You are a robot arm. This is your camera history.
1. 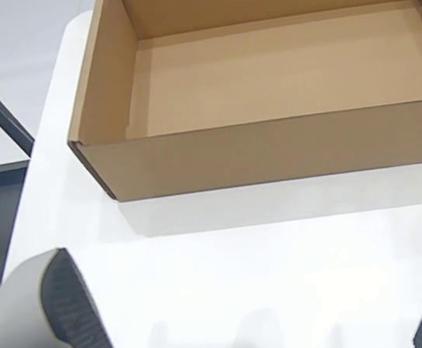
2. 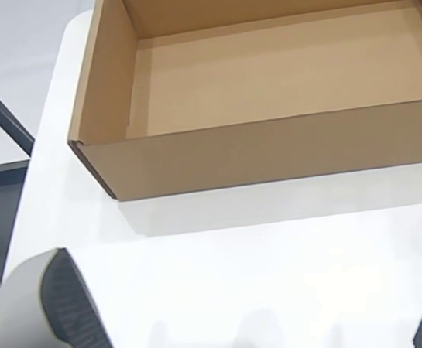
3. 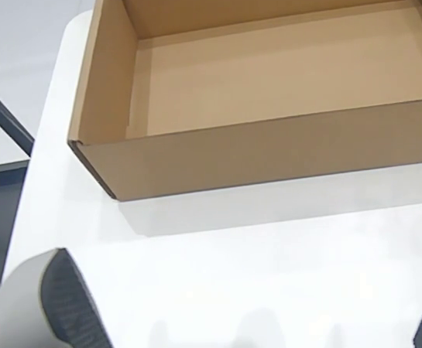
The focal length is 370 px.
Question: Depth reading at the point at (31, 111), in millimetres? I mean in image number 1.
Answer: Estimated at 1115 mm.

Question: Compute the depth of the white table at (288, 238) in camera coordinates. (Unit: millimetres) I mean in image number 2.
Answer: Depth: 255 mm.

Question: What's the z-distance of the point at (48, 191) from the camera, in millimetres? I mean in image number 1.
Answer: I'd estimate 319 mm.

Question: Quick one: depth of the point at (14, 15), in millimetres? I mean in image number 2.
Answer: It's about 1452 mm away.

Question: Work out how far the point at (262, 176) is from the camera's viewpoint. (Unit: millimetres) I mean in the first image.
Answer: The depth is 278 mm.

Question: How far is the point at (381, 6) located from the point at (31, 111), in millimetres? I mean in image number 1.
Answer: It comes to 983 mm.

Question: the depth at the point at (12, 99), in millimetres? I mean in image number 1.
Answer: Roughly 1162 mm.

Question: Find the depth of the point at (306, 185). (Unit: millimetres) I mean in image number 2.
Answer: About 278 mm from the camera.

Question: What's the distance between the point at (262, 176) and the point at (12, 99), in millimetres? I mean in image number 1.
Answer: I'd say 1093 mm.

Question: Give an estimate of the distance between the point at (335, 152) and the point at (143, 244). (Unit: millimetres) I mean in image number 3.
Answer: Just about 151 mm.

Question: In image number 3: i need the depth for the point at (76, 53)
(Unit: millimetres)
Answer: The depth is 427 mm.

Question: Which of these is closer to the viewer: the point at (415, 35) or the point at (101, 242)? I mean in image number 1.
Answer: The point at (101, 242) is closer to the camera.

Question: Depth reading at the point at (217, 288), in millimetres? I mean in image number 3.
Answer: Somewhere near 242 mm.

